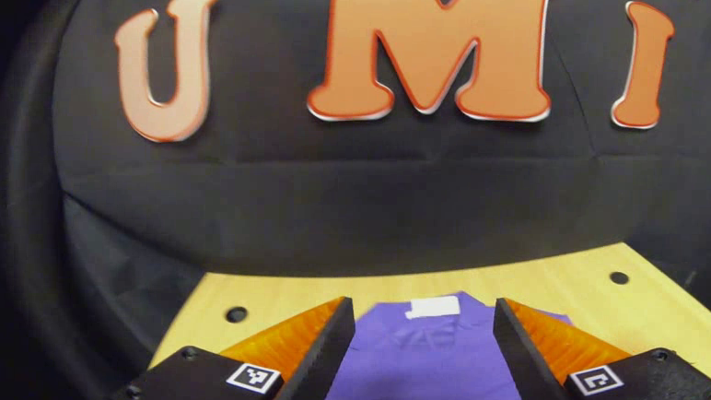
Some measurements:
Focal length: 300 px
From the viewpoint of this photo, the pale wooden worktop at (647, 311) is 34.1 cm away.
Relative to the camera, the point at (527, 218) sits at a depth of 51.0 cm.
As the crow flies, the pale wooden worktop at (647, 311) to the point at (647, 179) is 34.5 cm.
